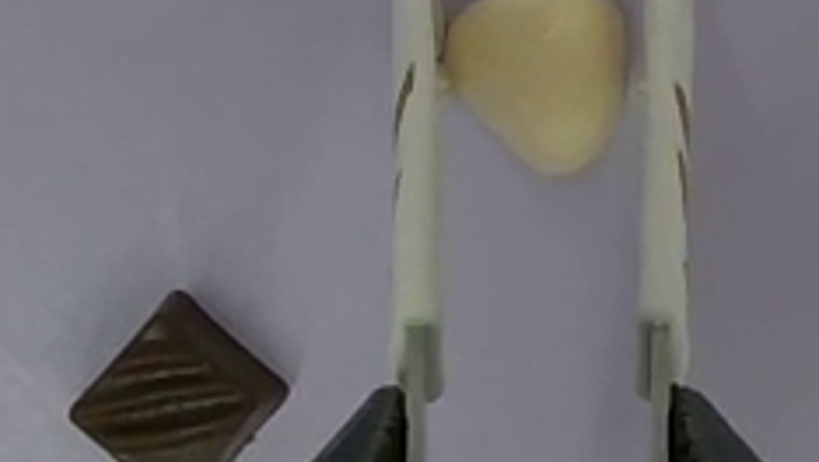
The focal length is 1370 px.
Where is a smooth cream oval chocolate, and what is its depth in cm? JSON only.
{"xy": [537, 64], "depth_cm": 22.1}
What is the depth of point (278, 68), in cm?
23.4
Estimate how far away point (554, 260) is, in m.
0.237
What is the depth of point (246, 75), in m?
0.233
